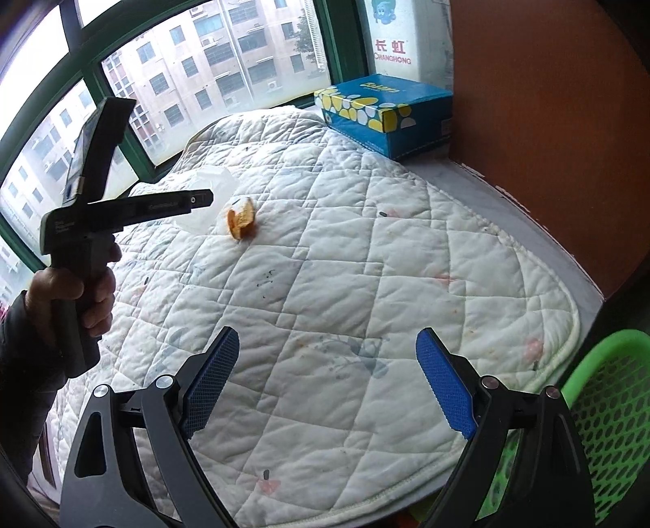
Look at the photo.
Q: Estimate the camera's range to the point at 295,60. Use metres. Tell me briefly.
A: 0.515 m or so.
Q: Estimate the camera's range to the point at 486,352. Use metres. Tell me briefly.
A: 0.158 m or so.
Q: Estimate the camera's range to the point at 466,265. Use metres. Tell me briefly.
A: 0.208 m or so.
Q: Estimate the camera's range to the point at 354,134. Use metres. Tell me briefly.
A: 0.366 m or so.
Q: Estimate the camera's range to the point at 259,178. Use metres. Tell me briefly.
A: 0.372 m or so.
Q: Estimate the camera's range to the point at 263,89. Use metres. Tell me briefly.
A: 0.547 m or so.
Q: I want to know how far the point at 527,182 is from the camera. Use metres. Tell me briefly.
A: Approximately 0.210 m.
